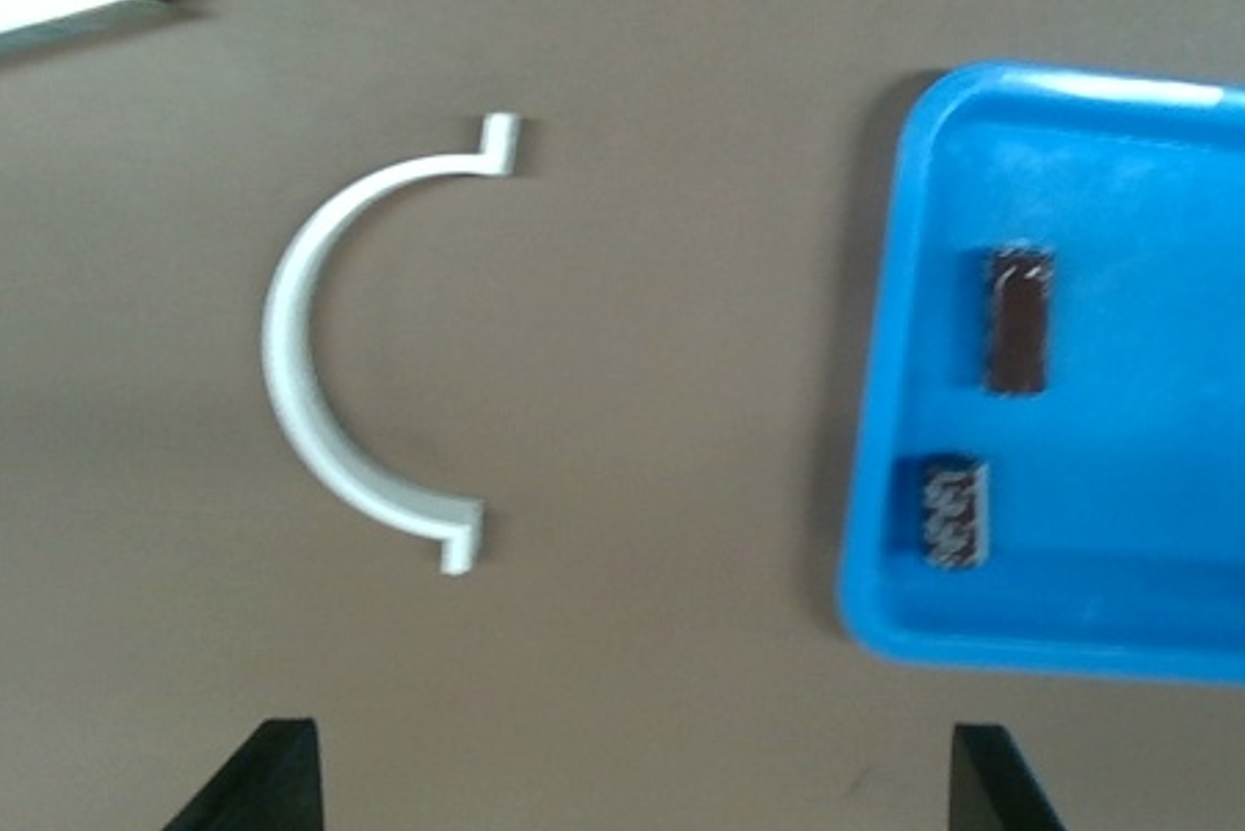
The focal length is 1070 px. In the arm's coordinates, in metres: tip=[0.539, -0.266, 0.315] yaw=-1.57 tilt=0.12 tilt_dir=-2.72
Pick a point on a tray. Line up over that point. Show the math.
Tray: at (1135, 639)
Going straight down, the gripper lands at: (642, 374)
Error right in the image ≈ 0.226 m
Error up in the image ≈ -0.126 m
Image right, in the arm's axes = (cos(yaw), sin(yaw)) = (cos(-1.57), sin(-1.57)) = (0.001, -1.000)
Image up, in the arm's axes = (-sin(yaw), cos(yaw)) = (1.000, 0.001)
Move = error right × image right + error up × image up = 0.226 × (0.001, -1.000) + (-0.126) × (1.000, 0.001) = (-0.126, -0.226) m
Goal = tip + move = (0.539, -0.266) + (-0.126, -0.226) = (0.413, -0.492) m
Distance to move = √((-0.126)² + (-0.226)²) = 0.259 m
Lined up to begin with (within 0.02 m)? 0.259 ≥ 0.02, so no
